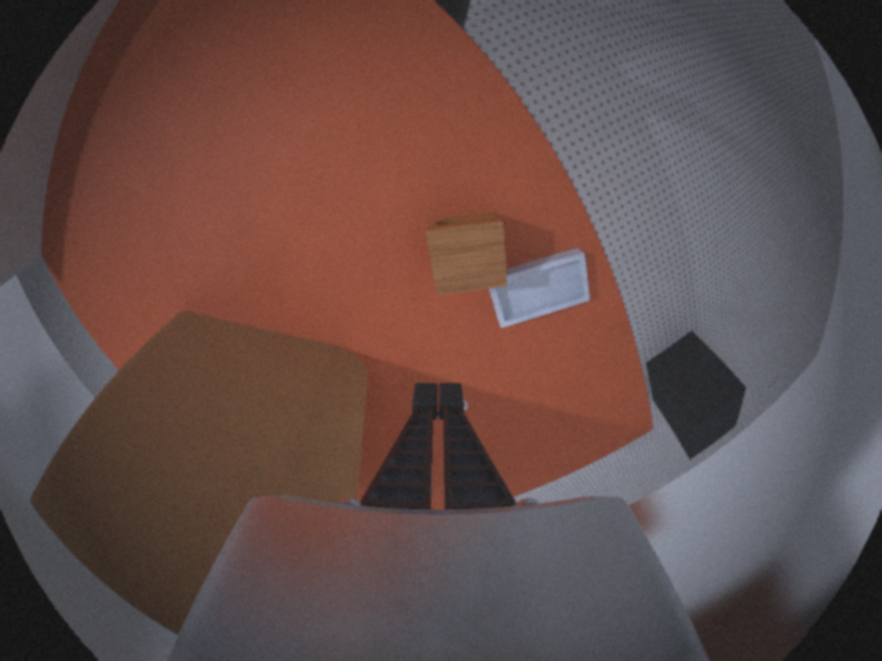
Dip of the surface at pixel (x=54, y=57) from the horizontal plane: 90 deg
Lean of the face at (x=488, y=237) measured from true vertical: 90 deg
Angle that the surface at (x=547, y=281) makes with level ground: 0 deg
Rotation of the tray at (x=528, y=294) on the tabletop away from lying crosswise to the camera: 20 deg
